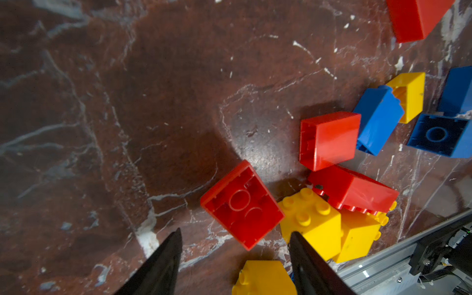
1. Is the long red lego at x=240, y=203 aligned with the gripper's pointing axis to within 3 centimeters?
yes
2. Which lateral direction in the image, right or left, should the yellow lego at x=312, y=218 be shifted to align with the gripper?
left
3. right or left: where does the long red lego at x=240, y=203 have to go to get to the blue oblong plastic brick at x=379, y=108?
right
